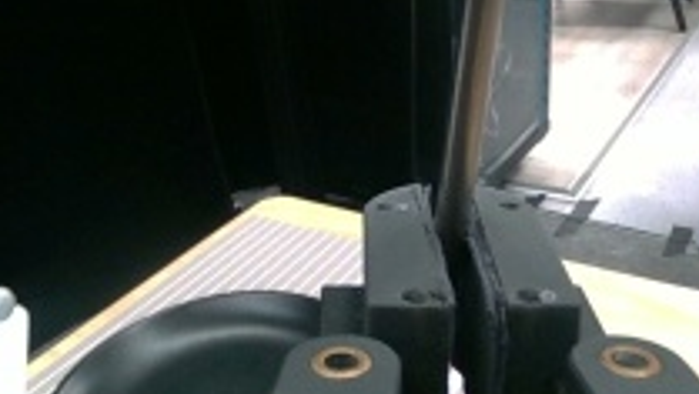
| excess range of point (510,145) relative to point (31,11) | 80 cm. |
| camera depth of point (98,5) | 129 cm. |
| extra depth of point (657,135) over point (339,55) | 65 cm. |
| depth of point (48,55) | 123 cm. |
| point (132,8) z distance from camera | 135 cm. |
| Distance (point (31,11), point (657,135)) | 179 cm. |
